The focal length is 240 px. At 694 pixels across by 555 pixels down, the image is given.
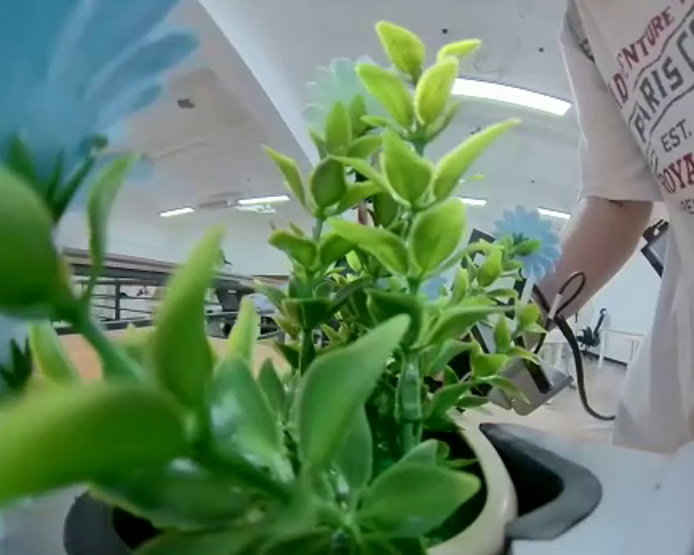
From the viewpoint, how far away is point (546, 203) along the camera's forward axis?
3.96m

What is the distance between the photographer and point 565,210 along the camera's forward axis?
383.1cm

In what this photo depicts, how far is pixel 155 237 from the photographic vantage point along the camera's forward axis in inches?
179.23

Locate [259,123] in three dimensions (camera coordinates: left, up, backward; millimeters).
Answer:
(599, 1083, -1531)

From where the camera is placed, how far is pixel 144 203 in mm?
4335

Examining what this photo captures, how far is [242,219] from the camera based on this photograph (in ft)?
16.19

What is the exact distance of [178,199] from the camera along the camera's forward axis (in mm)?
4578

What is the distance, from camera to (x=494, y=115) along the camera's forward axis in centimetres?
246.8

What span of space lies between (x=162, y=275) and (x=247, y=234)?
4549mm

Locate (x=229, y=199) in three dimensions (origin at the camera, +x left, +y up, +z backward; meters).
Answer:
(2.478, 1.714, -4.845)

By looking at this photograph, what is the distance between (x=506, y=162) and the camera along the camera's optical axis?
3374mm

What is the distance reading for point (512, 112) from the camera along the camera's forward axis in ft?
7.73

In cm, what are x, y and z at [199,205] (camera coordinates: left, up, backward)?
(322.1, 165.4, -484.4)
